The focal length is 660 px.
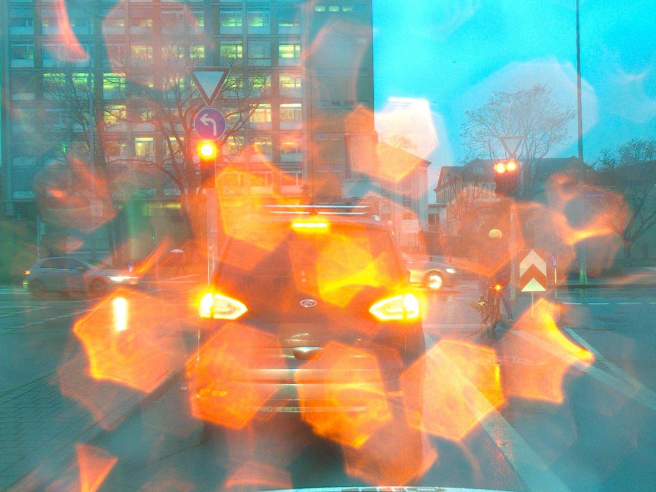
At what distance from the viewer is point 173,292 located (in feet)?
41.3

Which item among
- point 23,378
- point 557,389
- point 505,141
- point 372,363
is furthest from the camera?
point 505,141

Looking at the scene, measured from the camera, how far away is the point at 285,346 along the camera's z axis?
15.4 ft

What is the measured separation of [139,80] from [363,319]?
29.8 ft

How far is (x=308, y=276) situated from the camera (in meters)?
4.70

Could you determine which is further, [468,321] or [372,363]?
[468,321]

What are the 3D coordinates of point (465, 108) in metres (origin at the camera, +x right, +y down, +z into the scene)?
(3.24, -3.10, 15.45)

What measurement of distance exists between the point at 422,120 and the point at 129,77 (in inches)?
268

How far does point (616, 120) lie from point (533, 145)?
140 inches

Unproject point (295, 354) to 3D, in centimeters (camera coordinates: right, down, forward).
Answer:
(-23, 72, 466)

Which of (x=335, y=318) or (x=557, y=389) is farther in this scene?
(x=557, y=389)

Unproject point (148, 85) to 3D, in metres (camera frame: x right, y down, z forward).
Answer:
(-3.29, -2.81, 12.34)

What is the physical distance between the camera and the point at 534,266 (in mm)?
12254

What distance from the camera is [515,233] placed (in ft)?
40.6

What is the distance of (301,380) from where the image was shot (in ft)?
15.2

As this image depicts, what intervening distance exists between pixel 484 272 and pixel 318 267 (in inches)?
321

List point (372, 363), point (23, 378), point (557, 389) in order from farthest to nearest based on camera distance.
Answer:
point (557, 389) → point (23, 378) → point (372, 363)

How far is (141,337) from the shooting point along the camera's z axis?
9951 millimetres

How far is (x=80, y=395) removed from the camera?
621 cm

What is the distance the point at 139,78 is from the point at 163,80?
432mm

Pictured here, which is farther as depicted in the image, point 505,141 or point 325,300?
point 505,141

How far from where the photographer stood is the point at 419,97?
15487mm

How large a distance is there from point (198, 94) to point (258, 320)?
8.72m
